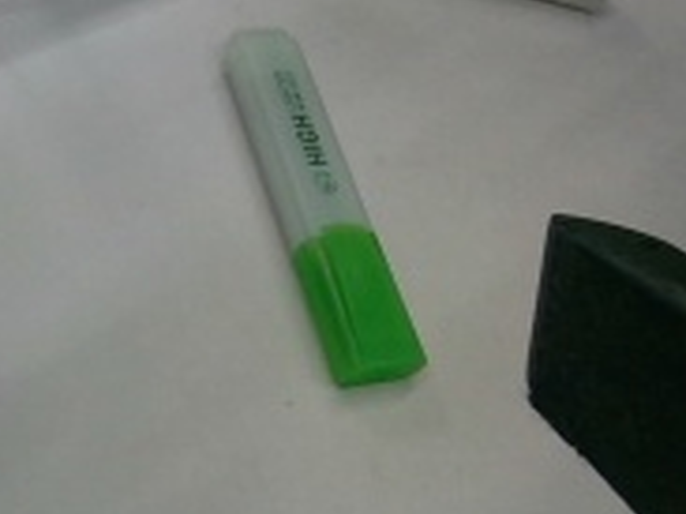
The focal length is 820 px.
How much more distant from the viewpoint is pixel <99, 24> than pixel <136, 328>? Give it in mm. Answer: 52
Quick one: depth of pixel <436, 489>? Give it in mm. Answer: 216
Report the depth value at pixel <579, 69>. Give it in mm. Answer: 336
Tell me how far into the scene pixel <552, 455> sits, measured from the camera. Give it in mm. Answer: 235
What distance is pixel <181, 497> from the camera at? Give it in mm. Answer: 188
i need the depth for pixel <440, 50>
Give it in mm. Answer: 313
